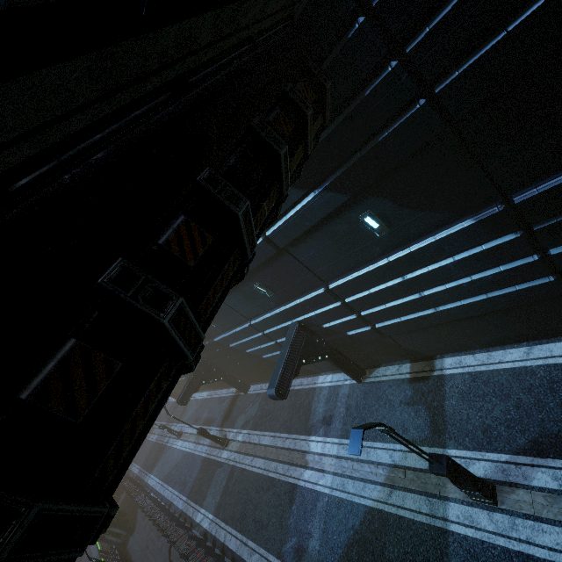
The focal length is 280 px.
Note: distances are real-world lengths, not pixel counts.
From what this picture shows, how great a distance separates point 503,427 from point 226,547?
15.0 metres

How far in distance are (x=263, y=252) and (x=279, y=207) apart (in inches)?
244

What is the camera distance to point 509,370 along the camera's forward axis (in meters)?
9.79

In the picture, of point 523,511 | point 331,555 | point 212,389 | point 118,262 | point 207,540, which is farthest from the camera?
point 212,389

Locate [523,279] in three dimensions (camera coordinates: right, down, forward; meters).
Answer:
(6.77, -0.04, 7.83)

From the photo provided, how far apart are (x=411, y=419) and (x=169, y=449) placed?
27.2 meters

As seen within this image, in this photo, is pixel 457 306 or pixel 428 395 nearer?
pixel 457 306

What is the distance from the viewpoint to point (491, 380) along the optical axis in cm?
1003

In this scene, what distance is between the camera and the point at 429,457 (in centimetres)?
720

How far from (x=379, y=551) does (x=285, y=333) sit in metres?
8.82

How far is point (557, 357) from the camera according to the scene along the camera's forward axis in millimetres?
8977

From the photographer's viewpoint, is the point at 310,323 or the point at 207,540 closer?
the point at 310,323

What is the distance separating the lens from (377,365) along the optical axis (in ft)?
47.6

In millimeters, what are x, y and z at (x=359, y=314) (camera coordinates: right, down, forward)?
(3271, 1407, 11695)

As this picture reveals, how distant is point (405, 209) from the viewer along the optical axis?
766 cm

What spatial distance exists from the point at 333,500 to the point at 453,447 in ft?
18.4

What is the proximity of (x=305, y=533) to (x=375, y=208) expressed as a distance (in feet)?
44.4

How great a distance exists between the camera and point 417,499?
959 centimetres

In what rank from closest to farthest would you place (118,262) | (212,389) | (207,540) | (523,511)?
(118,262)
(523,511)
(207,540)
(212,389)

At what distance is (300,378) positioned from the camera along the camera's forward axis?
19.0 m

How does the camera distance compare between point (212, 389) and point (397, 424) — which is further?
point (212, 389)

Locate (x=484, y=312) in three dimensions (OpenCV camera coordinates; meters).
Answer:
(6.65, 1.02, 9.19)

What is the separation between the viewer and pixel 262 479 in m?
16.0
